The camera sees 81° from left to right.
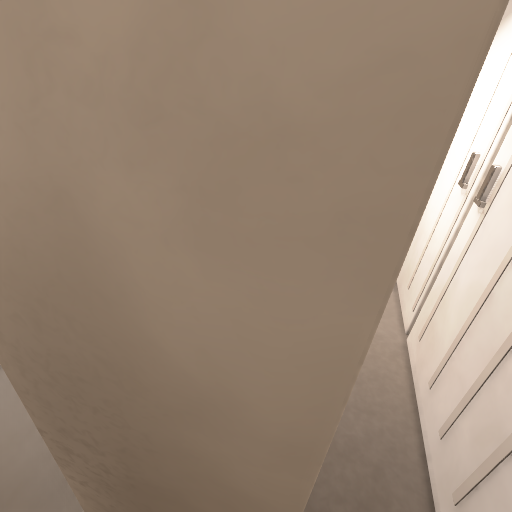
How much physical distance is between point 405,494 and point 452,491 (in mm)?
213

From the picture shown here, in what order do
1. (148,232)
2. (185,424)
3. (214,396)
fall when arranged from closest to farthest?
(148,232) → (214,396) → (185,424)

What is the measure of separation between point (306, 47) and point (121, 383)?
1.496ft

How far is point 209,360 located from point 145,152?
0.23 metres

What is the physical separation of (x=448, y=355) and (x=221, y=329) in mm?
1515

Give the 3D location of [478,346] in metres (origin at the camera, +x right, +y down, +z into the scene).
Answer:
(0.894, 0.364, 1.211)

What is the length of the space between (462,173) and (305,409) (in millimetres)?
1939

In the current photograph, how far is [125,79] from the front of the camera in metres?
0.21

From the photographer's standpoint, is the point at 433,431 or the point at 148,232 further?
the point at 433,431

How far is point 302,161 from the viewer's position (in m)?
0.21

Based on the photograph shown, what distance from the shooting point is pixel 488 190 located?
1393 mm

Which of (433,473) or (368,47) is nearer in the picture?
(368,47)

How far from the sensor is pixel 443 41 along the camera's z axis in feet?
0.51

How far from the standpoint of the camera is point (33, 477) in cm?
82.2

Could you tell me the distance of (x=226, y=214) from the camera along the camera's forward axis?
0.800 feet

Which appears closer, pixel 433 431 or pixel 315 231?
pixel 315 231

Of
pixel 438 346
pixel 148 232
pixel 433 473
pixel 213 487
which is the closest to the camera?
pixel 148 232

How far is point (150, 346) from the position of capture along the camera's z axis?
1.201ft

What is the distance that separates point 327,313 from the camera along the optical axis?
26.3 cm

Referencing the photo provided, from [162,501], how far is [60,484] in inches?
21.59

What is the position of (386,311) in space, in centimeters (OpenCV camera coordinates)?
(100.3, 42.7, 231.6)

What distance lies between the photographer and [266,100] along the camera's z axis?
0.635ft

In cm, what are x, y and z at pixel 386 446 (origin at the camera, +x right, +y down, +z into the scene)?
(63.5, 92.6, 146.5)
